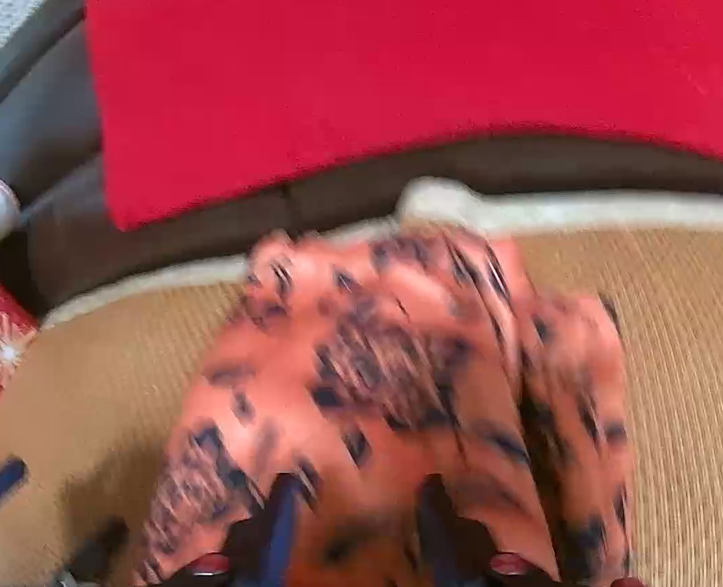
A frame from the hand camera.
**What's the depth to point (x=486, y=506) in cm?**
12.1 cm

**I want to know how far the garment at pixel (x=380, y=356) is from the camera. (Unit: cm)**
17.9 cm

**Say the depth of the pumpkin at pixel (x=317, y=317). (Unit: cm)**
Pumpkin not visible

